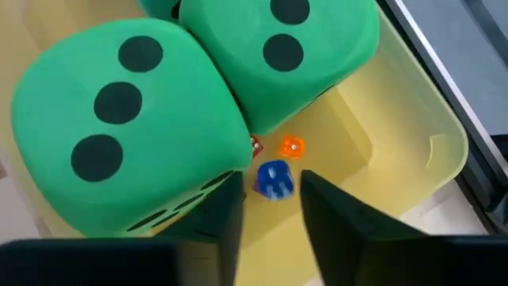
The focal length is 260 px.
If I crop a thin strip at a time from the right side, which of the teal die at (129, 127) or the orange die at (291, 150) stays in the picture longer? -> The teal die.
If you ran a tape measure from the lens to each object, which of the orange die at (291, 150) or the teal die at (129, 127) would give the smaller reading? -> The teal die.
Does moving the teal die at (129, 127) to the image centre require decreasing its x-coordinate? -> No.
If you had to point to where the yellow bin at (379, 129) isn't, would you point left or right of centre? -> Left.
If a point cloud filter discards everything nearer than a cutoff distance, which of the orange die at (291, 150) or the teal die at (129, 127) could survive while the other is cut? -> The orange die.
